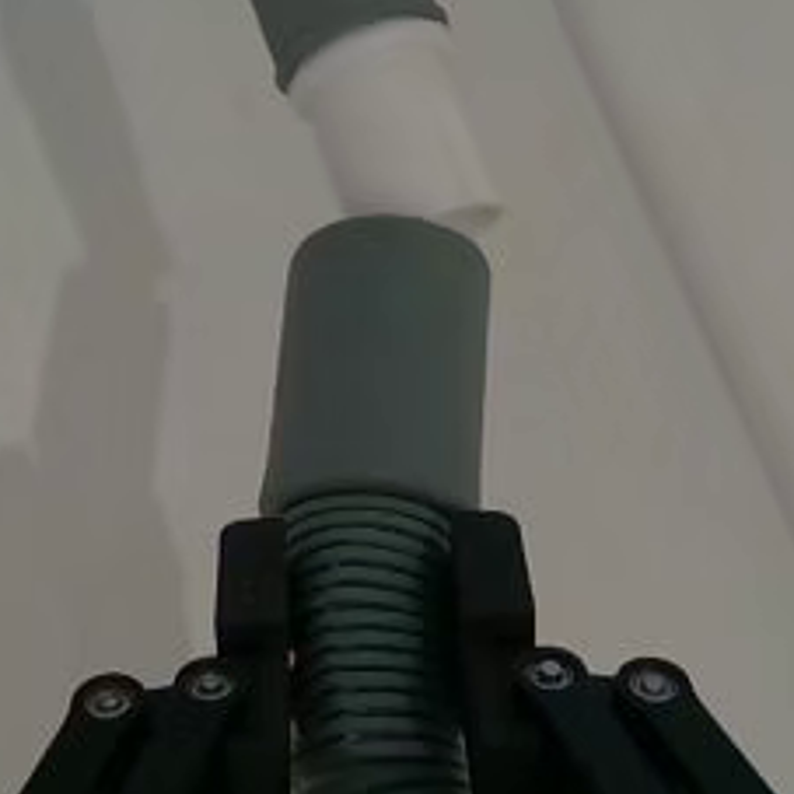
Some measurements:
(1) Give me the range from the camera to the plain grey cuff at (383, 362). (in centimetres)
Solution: Estimated at 17.5 cm.
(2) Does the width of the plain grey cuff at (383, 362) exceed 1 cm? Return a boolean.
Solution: true
